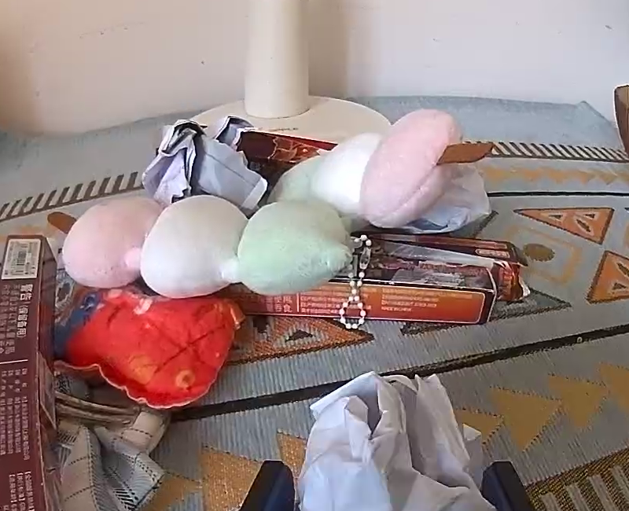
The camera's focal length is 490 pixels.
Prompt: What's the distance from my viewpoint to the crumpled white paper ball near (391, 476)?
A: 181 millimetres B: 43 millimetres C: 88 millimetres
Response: C

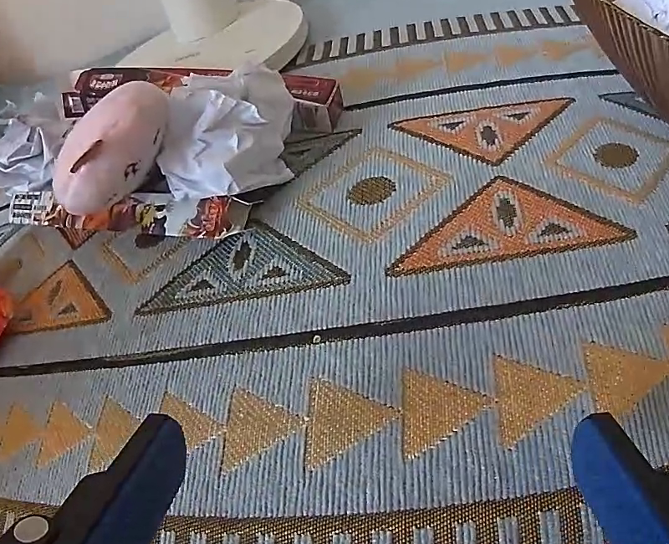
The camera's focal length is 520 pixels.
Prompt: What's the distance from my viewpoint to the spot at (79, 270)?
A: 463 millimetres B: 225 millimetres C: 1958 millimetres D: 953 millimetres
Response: B

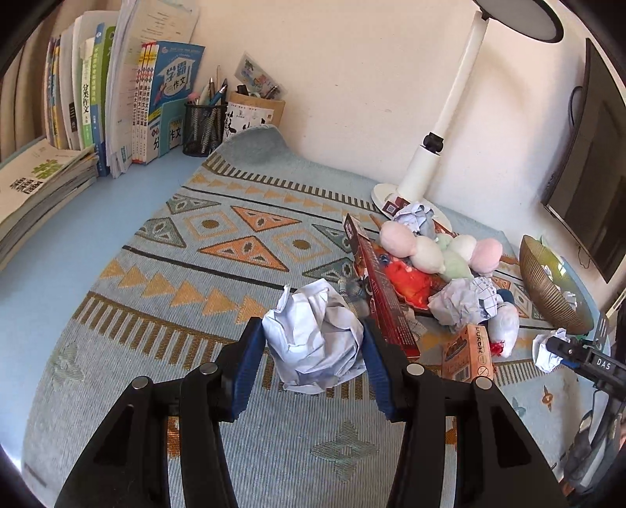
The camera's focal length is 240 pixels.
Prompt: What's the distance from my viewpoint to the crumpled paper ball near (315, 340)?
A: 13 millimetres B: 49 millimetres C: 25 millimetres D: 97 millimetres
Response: D

